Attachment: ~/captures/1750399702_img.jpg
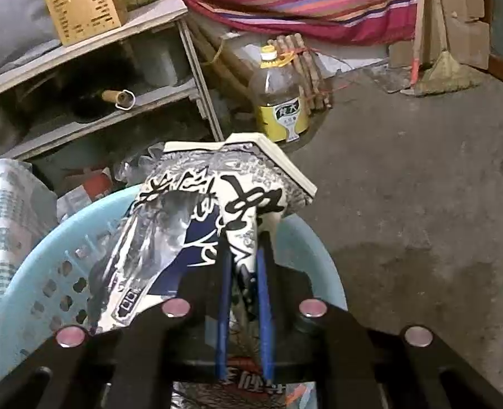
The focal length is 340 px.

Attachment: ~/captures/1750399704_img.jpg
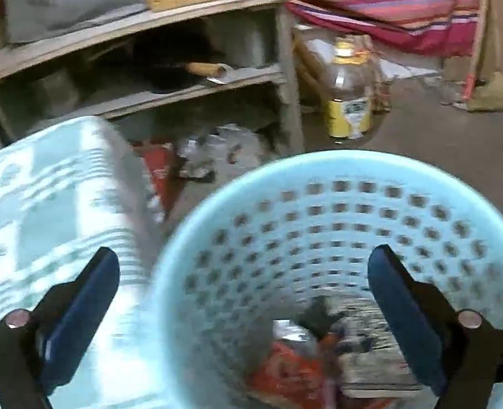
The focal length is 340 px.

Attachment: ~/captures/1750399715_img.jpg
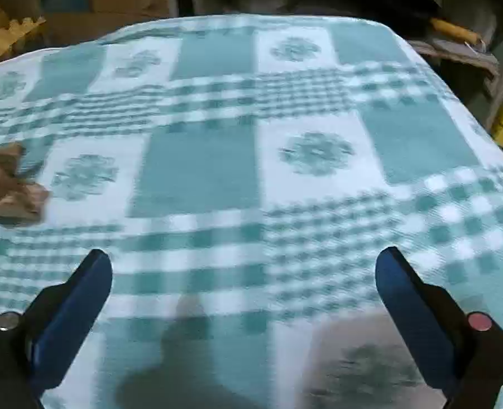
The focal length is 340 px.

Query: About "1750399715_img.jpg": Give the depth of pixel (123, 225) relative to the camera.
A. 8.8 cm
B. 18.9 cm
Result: B.
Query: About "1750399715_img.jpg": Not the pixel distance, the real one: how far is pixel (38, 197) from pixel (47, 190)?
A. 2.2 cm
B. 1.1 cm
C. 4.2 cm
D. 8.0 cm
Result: B.
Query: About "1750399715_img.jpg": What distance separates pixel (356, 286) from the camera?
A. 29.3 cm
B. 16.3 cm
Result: B.
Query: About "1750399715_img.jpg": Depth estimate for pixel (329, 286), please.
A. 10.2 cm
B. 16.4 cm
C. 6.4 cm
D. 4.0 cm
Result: B.
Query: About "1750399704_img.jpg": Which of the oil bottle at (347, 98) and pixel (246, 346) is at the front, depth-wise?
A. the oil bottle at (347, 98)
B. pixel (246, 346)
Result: B.
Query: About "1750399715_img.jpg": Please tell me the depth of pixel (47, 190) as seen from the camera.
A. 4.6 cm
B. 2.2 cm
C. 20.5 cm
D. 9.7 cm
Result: C.
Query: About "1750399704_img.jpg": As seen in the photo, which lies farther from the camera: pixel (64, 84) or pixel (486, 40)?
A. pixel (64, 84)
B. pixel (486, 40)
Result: B.
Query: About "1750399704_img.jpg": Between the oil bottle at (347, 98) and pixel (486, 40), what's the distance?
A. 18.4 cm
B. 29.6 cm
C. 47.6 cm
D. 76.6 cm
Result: D.
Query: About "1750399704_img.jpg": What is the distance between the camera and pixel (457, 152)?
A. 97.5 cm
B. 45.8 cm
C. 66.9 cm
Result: A.
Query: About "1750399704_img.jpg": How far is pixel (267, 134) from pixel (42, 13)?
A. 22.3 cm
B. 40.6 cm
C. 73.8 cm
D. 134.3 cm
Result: C.
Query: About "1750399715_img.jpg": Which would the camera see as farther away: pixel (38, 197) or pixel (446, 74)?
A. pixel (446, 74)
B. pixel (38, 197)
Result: A.
